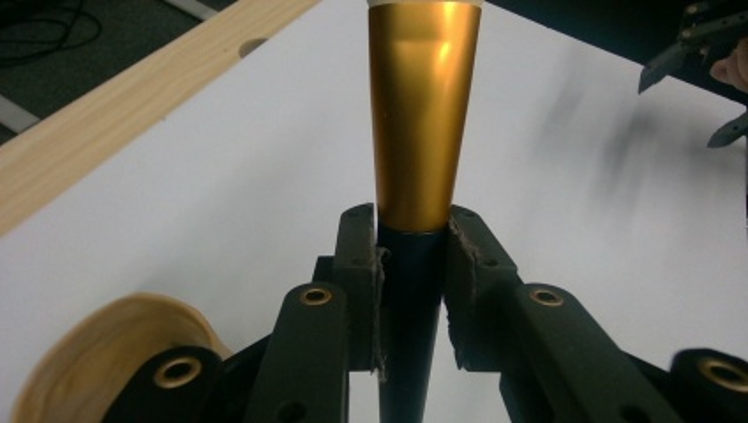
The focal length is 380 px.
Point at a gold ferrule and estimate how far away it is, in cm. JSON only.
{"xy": [422, 30], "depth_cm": 7.2}
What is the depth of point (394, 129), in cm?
8.1
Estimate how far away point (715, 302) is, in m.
0.31
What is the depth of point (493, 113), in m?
0.39
